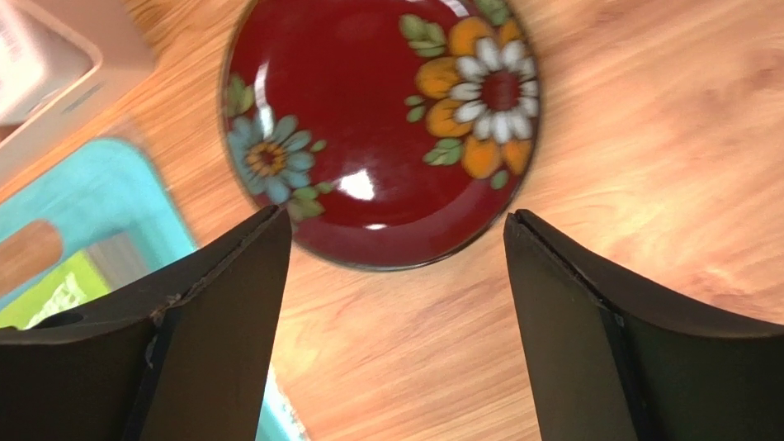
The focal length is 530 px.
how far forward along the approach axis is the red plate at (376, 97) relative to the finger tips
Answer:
The red plate at (376, 97): 10.6 centimeters.
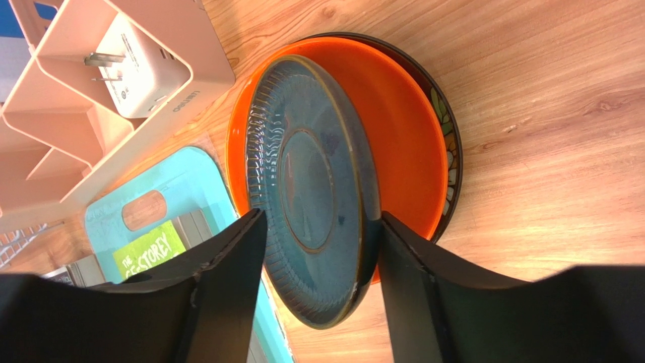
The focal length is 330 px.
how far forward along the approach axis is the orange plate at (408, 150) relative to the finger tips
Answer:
The orange plate at (408, 150): 2.6 centimeters.
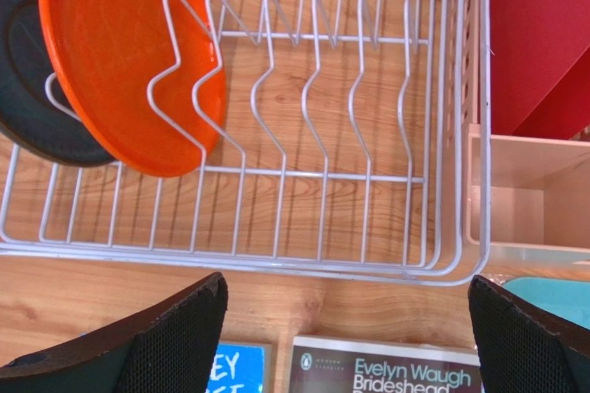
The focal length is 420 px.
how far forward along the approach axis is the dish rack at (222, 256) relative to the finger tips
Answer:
The dish rack at (222, 256): 10.3 centimeters.
